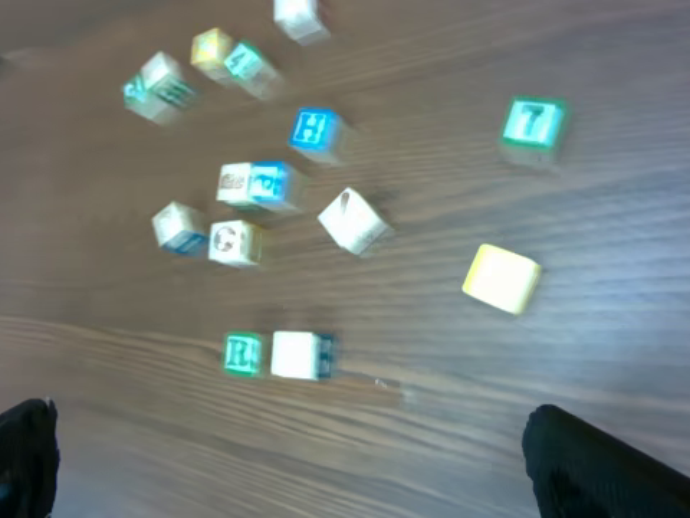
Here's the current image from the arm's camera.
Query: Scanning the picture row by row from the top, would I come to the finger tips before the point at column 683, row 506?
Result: yes
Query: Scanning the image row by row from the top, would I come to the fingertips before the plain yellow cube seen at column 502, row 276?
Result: no
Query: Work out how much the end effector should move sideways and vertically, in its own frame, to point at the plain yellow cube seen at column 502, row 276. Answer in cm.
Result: right 10.7 cm, down 4.3 cm
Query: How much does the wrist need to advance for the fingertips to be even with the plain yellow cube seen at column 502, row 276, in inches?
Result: approximately 6.1 in
